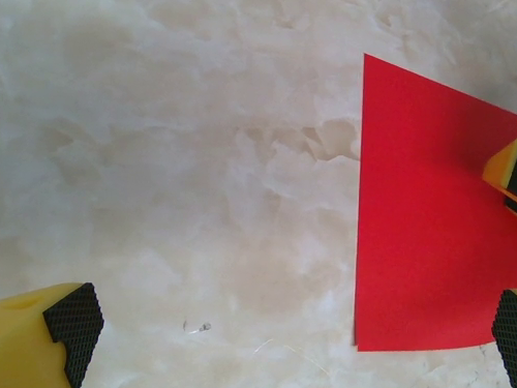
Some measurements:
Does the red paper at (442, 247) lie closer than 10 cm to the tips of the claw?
nope
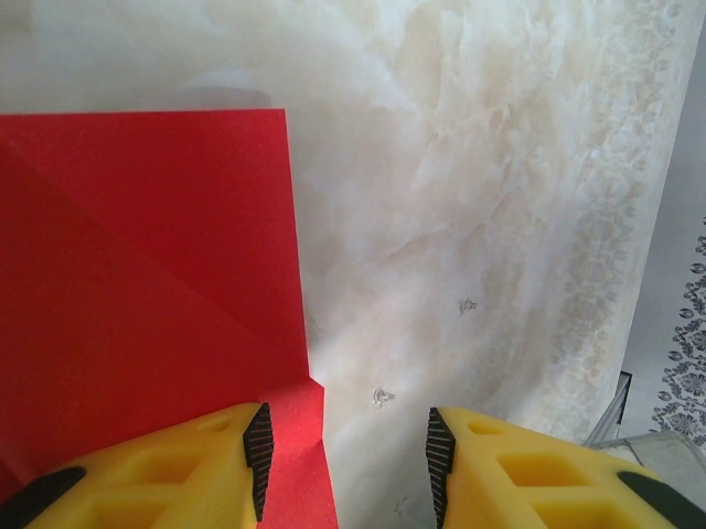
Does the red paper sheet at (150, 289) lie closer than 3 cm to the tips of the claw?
nope
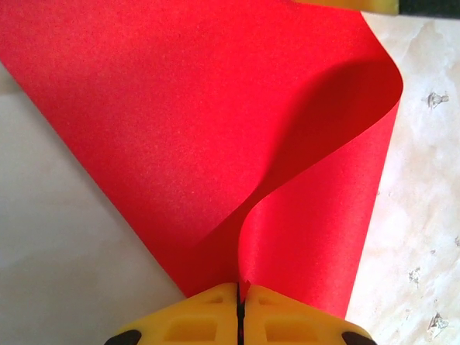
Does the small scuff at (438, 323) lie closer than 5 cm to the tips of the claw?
nope
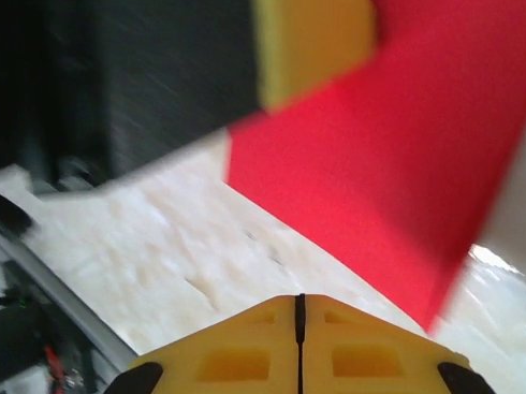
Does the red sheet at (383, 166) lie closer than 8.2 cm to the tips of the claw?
yep
